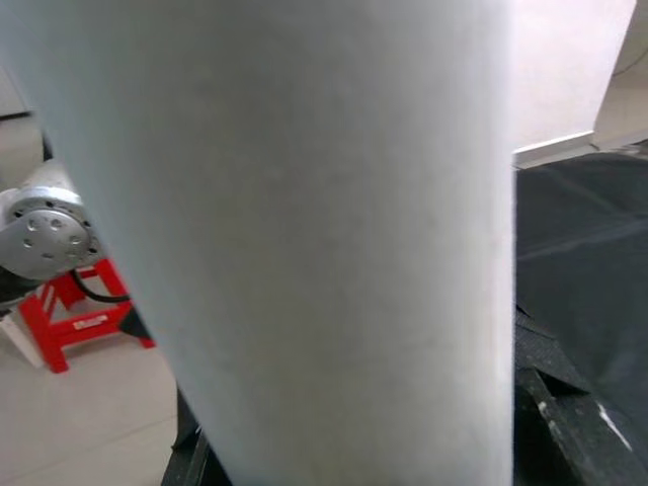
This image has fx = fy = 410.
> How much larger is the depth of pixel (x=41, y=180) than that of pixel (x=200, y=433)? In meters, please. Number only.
0.172
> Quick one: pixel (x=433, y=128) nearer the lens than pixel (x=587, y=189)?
Yes
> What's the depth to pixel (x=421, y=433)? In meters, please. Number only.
0.059
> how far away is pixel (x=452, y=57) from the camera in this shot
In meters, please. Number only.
0.043
